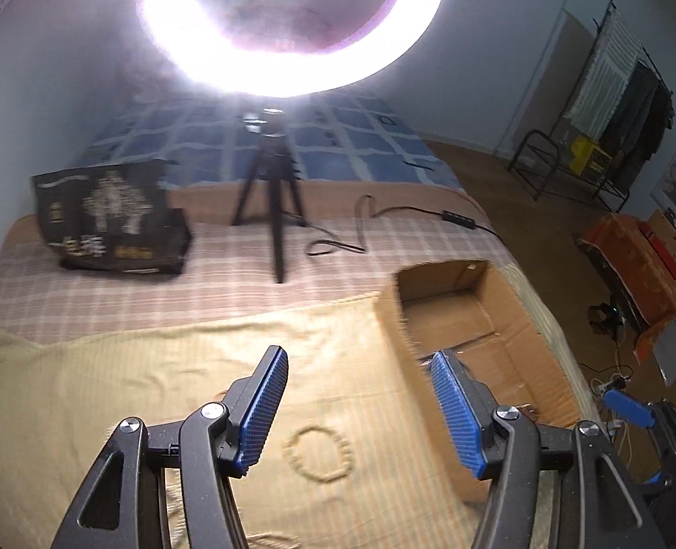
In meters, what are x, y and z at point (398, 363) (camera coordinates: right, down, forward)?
(0.066, 0.099, 0.315)

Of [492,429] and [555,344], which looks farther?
[555,344]

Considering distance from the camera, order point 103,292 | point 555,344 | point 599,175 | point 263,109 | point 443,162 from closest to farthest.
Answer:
point 263,109
point 103,292
point 555,344
point 443,162
point 599,175

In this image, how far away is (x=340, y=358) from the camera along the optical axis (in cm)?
30.9

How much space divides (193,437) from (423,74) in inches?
72.50

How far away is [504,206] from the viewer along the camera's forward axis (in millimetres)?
1349

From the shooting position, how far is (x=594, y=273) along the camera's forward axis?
3.776ft

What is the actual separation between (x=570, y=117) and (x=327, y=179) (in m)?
1.721

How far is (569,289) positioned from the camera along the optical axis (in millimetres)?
1013

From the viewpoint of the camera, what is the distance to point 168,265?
0.323 metres

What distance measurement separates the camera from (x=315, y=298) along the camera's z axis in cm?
35.7

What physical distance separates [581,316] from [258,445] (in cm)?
133.1

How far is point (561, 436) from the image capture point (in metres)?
0.059

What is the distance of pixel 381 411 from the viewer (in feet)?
0.908

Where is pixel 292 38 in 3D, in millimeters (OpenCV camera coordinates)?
(-44, -210, 202)

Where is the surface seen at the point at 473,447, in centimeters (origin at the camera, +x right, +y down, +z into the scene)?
(3.6, 4.7, 6.4)

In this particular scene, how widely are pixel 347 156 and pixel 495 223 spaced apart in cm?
90.4

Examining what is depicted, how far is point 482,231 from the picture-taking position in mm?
523

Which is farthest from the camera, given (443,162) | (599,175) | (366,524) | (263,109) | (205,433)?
(599,175)

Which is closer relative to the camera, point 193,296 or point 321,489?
point 321,489

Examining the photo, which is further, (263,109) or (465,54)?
(465,54)

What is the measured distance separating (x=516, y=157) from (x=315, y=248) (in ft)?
6.107

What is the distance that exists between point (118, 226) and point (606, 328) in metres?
1.541
